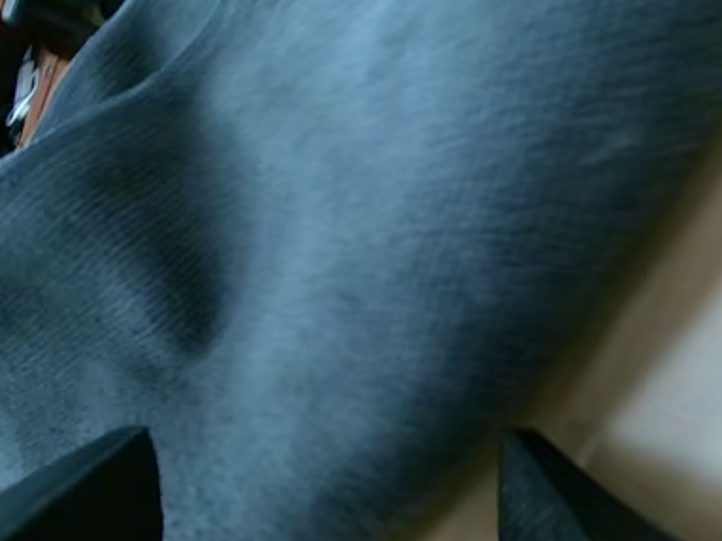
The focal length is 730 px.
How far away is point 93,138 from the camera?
0.206 meters

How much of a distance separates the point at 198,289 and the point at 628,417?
11.8 cm

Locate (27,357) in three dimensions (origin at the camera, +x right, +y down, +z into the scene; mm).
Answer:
(-90, 23, 203)

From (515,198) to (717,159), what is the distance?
0.103 ft

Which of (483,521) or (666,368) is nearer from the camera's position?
(666,368)

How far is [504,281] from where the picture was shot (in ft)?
0.388

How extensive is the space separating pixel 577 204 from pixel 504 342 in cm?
2.6

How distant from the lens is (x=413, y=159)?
5.39 inches

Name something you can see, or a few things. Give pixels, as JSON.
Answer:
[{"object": "towel", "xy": [370, 142]}]

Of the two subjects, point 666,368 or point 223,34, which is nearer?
point 666,368

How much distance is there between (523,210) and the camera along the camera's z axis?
0.380 feet

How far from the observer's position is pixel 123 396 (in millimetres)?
193

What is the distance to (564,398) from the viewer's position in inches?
4.87

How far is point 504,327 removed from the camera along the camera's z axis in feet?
0.394

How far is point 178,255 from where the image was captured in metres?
0.197

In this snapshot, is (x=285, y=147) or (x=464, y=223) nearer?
(x=464, y=223)

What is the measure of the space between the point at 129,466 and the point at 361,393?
0.042 meters

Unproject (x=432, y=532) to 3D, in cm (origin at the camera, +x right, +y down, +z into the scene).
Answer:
(1.4, 5.2, 14.4)
